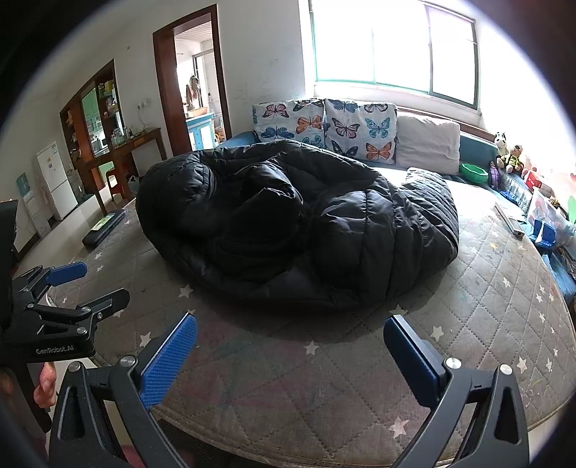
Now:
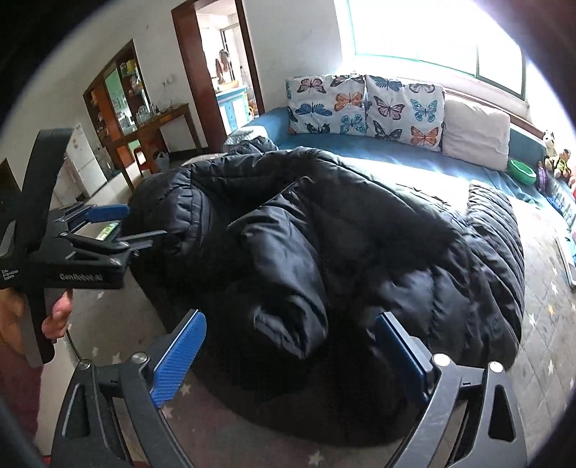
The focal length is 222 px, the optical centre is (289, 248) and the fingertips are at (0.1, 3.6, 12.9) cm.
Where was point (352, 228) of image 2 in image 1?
[311, 176]
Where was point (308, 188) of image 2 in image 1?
[283, 157]
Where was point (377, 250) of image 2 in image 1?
[328, 187]
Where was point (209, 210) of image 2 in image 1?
[214, 178]
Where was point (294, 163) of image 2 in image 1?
[272, 148]
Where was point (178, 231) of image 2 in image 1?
[194, 186]
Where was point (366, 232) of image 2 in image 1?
[321, 178]
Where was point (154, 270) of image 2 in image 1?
[166, 225]
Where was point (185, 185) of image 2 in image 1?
[196, 162]
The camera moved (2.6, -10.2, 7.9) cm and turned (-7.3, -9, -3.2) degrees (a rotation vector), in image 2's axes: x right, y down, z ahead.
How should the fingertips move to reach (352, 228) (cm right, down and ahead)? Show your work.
Same point in image 1: (311, 176)
Lens distortion: small
Corrected for the turn = (311, 176) rotated by (7.3, 9, 3.2) degrees = (354, 143)
Parallax in y = 143 - 228 = -85 px
Pixels from centre = 143 - 248 = -105 px
Depth = (focal length × move down - pixels from centre × move ahead) / parallax = (222 × (-10.2) - (-105) × 7.9) / (-85) = (-2264.4 - (-829.5)) / (-85) = -1434.9 / (-85) = 16.9 cm
Right of the camera ≈ 4.9 cm
Down from the camera ≈ -1.6 cm
From the fingertips = (right, down, depth) - fingertips = (4.9, -1.6, 16.9) - (0.1, 3.6, 12.9) = (4.8, -5.2, 4.0) cm
Is that point where the fingertips would close? no
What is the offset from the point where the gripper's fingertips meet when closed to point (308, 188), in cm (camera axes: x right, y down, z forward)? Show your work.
Same point in image 1: (283, 157)
Lens distortion: too large to triangulate
Estimated depth ≈ 17.0 cm
Right of the camera ≈ 1.5 cm
Down from the camera ≈ -4.8 cm
From the fingertips = (right, down, depth) - fingertips = (1.5, -4.8, 17.0) - (0.1, 3.6, 12.9) = (1.4, -8.4, 4.1) cm
Is that point where the fingertips would close? no
